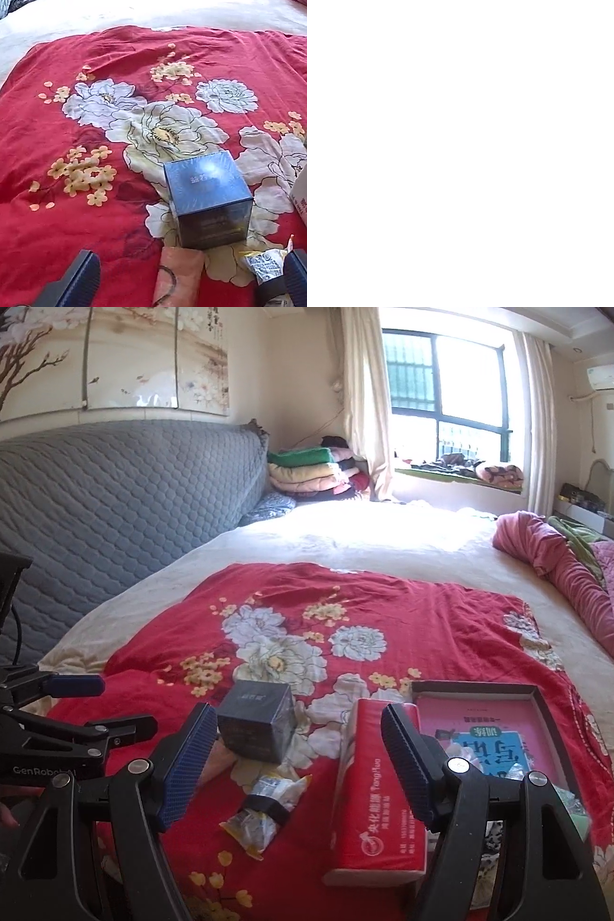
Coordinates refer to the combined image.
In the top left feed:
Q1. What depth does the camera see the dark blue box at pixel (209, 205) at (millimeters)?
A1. 258

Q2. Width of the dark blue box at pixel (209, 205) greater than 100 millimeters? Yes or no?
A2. no

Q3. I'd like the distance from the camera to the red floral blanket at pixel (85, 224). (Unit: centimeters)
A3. 29.7

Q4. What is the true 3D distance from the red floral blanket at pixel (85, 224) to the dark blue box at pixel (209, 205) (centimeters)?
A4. 14.1

